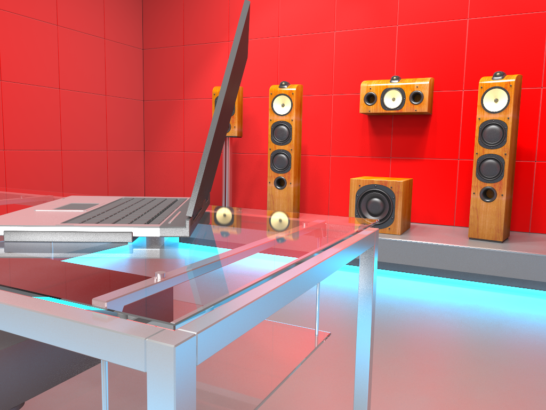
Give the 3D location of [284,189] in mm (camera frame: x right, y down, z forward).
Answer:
(86, -114, 3554)

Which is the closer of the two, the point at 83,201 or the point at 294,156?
the point at 83,201

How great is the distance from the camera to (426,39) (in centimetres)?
351

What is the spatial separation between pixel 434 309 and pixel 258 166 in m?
2.23

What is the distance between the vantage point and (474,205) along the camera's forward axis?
3.00 metres

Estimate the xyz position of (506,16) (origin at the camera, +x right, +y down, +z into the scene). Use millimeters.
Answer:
(1613, -1303, 3269)

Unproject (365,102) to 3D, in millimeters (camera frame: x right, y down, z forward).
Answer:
(690, -765, 3527)

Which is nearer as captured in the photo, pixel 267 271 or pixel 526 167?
pixel 267 271

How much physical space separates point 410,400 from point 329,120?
271cm

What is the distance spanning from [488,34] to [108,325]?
3.64 m

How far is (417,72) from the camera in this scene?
356 centimetres

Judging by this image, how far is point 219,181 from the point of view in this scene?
444 cm

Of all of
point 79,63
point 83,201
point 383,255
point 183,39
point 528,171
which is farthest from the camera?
point 183,39

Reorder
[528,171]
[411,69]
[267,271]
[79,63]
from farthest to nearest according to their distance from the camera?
[79,63] > [411,69] > [528,171] > [267,271]

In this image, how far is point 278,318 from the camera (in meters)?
2.26

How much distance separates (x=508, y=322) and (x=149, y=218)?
2.15 m

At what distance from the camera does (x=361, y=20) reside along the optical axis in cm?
371

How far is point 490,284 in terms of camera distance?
2.92 m

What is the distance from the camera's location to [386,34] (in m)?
3.64

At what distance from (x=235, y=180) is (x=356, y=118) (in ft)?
4.12

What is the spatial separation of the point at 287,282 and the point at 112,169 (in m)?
4.28

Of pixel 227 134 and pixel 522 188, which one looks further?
pixel 227 134

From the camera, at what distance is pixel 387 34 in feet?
11.9
